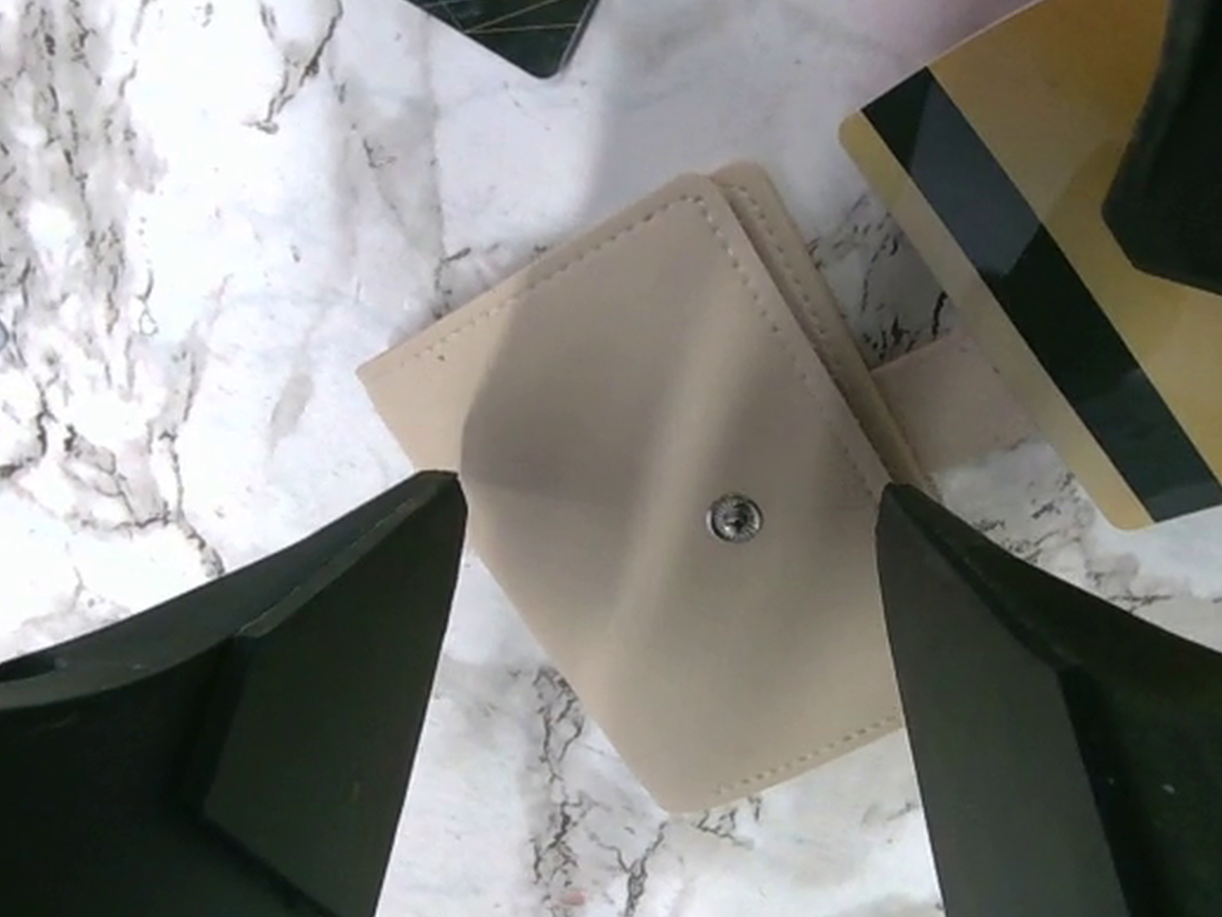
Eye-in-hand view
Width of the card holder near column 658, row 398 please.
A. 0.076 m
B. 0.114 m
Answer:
A
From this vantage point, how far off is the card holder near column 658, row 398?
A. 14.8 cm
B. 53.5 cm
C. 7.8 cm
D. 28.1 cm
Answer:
A
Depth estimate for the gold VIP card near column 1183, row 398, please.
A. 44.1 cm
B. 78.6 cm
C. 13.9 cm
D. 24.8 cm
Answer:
C
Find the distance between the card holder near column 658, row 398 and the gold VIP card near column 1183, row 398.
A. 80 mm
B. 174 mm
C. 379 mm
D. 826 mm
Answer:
A
